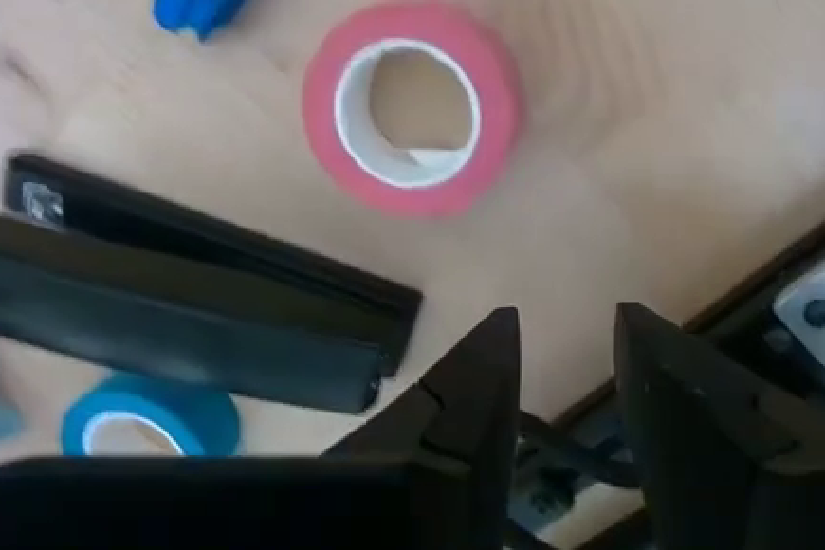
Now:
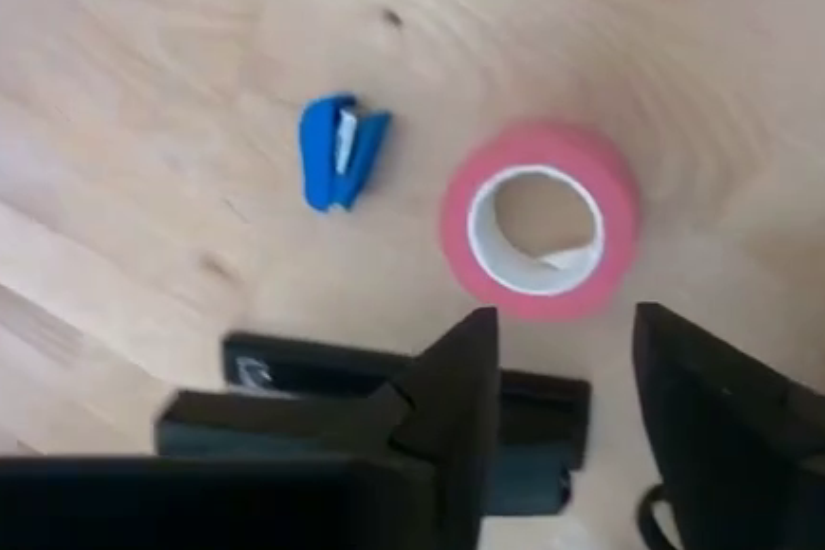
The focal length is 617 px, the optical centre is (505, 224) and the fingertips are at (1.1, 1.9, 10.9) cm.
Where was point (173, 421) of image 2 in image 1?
out of view
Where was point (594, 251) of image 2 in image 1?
[463, 155]
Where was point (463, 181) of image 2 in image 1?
[344, 41]
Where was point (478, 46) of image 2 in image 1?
out of view
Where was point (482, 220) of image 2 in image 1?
[353, 90]
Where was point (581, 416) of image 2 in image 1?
[406, 325]
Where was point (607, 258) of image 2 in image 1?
[474, 166]
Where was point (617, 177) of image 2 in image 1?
[507, 85]
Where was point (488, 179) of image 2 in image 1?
[372, 46]
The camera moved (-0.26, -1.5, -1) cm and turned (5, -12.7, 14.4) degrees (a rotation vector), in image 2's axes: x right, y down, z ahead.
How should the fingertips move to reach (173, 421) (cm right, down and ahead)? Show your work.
Same point in image 1: out of view, so can't triangulate
Depth ≈ 21.4 cm
Right of the camera ≈ -11.7 cm
Down from the camera ≈ 6.9 cm
Offset = (right, down, depth) - fingertips = (-11.7, 6.9, 21.4) - (1.1, 1.9, 10.9) = (-12.8, 5.0, 10.5) cm
Between the fingers? no
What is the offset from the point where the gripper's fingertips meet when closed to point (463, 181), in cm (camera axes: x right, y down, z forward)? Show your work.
Same point in image 1: (344, 41)
Lens distortion: small
With the camera's turn undone = (344, 41) rotated by (-5, 12.7, -14.4) degrees = (453, 130)
Disparity in y = 130 - 181 = -51 px
Pixels from centre = 130 - 224 = -94 px
Depth = (focal length * move down - pixels from centre * move ahead) / disparity = (617 * (-1.5) - (-94) * (-1)) / (-51) = (-925.5 - 94) / (-51) = -1019.5 / (-51) = 20.0 cm
Right of the camera = (x - centre x) * depth / focal length = (463 - 505) * 20.0 / 617 = -1.4 cm
Down from the camera = (y - centre y) * depth / focal length = (181 - 224) * 20.0 / 617 = -1.4 cm
Offset = (right, down, depth) - fingertips = (-1.4, -1.4, 20.0) - (1.1, 1.9, 10.9) = (-2.5, -3.3, 9.1) cm
Between the fingers? no
